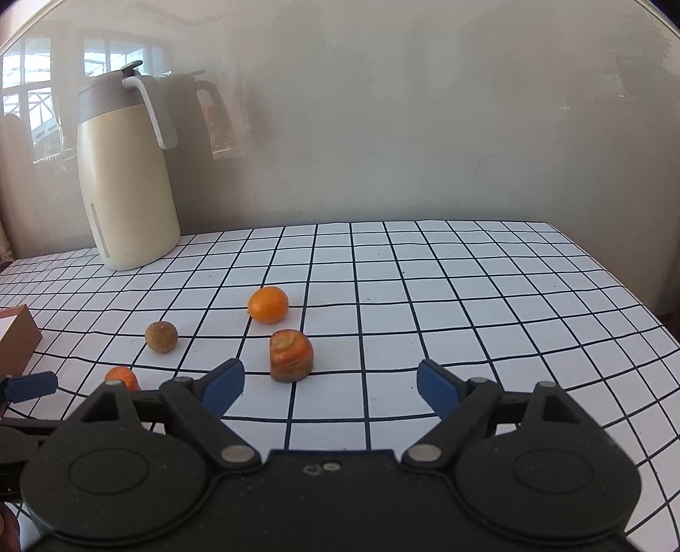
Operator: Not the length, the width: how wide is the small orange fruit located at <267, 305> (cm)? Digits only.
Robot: 3.4
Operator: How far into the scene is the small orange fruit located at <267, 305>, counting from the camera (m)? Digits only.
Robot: 0.251
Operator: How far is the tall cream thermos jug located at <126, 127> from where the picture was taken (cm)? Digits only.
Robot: 29.2
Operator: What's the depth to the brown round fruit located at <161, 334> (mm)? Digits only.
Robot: 227
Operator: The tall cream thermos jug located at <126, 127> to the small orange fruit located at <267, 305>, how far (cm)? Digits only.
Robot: 29.5
